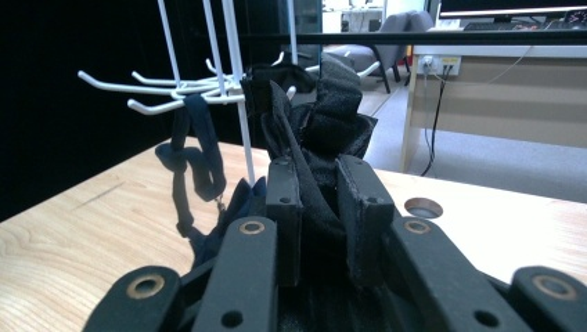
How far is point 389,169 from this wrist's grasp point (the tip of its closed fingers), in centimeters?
173.4

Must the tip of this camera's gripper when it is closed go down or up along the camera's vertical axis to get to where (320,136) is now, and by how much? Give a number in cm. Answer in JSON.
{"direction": "up", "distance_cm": 1.9}

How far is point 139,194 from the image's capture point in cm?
48.3

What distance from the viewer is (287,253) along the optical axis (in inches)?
3.10

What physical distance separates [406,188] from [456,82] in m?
1.057

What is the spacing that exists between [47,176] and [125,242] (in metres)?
0.945

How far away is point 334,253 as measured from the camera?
8.9cm

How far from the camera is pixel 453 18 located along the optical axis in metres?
1.540

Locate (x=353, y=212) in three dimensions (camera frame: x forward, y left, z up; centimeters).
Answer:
(8.1, -1.6, -1.3)

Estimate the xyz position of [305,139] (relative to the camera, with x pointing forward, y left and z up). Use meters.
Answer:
(0.128, -0.005, 0.011)

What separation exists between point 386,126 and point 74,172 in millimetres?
1997

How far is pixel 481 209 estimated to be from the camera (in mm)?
400

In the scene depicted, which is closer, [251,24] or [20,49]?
[20,49]

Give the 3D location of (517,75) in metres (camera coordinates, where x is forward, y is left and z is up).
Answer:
(1.177, -0.885, 0.357)

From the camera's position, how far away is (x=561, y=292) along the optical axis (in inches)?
2.09

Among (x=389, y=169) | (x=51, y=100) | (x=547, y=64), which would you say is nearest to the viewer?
(x=51, y=100)

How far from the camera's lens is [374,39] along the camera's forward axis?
1108 millimetres

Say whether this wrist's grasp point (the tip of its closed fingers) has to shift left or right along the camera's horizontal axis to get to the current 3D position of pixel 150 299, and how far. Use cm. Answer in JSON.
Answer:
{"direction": "left", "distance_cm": 3.4}

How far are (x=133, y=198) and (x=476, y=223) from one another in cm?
49.2

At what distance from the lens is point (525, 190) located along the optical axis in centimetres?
148.1

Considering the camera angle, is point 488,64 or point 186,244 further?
point 488,64

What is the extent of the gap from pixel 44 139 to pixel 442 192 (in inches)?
48.41

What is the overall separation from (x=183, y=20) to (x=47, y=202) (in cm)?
112.2

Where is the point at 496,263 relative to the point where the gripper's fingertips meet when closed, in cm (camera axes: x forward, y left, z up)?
(20.7, -20.9, -9.8)

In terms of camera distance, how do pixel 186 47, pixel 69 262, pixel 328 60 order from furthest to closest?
pixel 186 47, pixel 69 262, pixel 328 60

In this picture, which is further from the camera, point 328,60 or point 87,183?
point 87,183

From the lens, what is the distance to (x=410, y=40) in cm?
104.1
